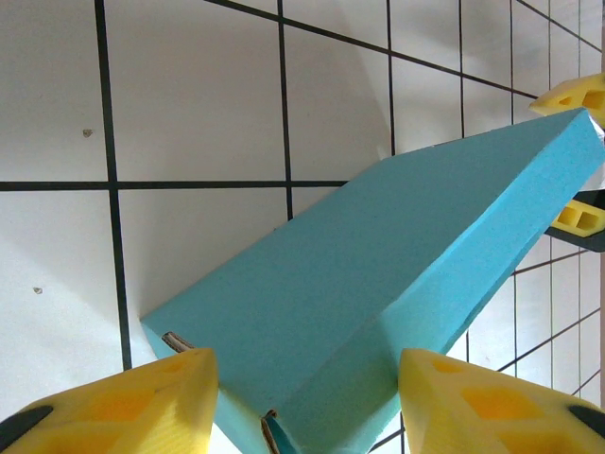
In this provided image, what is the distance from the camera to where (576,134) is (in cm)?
16.8

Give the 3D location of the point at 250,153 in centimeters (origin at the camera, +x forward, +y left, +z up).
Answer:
(21.7, 2.9, 4.4)

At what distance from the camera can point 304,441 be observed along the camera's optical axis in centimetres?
8.2

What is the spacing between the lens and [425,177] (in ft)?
0.631

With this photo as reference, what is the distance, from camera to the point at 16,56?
15.2 centimetres

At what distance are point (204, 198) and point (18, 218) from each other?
0.082 metres

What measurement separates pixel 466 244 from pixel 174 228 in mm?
138

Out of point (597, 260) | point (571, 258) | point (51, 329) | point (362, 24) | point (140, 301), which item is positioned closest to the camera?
point (51, 329)

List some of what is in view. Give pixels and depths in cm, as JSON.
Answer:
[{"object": "turquoise box", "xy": [378, 274], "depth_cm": 12.1}]

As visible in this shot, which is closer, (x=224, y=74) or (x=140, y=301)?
(x=140, y=301)

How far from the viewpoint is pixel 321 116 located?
0.247 metres

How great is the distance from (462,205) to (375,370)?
0.254ft

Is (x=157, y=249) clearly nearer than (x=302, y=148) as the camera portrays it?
Yes

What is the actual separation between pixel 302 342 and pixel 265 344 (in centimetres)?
1.3

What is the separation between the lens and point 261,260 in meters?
0.185

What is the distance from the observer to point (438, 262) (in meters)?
0.115

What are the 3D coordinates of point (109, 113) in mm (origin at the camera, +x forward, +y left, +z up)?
(172, 89, 54)

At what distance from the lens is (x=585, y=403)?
0.212 ft
